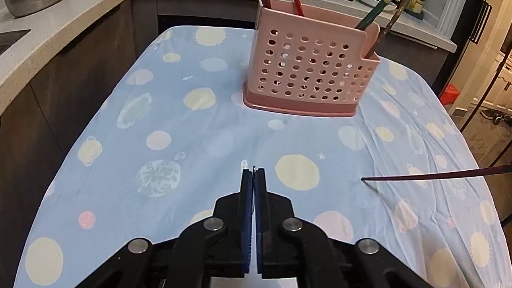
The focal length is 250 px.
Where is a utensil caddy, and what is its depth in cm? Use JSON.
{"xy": [307, 65], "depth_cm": 31.1}
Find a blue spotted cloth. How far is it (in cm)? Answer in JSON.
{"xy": [170, 143], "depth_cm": 28.3}
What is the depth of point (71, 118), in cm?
47.0
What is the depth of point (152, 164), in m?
0.257
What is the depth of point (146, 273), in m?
0.058
